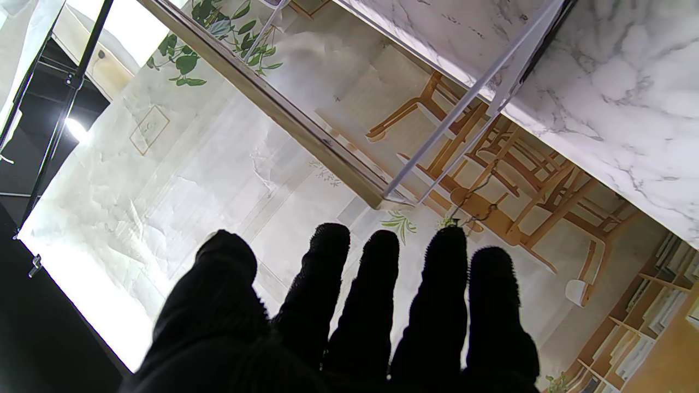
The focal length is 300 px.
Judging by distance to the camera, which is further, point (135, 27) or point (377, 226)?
point (135, 27)

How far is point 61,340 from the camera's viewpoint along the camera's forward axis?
2.160 metres

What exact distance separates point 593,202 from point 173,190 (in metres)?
1.012

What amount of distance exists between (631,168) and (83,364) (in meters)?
3.048

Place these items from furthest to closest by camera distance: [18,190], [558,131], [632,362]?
1. [18,190]
2. [632,362]
3. [558,131]

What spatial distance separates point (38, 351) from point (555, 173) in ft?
10.846

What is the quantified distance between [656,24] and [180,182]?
2.875 feet

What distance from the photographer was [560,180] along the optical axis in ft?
2.165

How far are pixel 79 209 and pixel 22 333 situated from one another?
2.284 metres

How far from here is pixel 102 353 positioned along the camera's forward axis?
6.915ft

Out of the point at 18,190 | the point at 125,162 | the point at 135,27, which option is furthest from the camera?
the point at 18,190

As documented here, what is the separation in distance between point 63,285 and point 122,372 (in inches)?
64.19

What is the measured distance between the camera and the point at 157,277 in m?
0.790

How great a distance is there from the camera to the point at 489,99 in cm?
39.6

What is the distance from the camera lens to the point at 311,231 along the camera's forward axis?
2.287ft

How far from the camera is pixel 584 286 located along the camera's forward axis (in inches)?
24.15

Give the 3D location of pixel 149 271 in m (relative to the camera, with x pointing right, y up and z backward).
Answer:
(-0.519, -0.167, -0.797)

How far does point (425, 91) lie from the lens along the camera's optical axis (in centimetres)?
71.7

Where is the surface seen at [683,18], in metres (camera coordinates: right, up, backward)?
(0.185, 0.103, -0.157)

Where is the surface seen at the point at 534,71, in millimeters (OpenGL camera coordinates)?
(189, 135, -291)

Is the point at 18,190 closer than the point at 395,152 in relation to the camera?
No

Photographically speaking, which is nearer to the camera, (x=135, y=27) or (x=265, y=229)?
(x=265, y=229)

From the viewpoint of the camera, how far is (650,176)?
29.8 cm
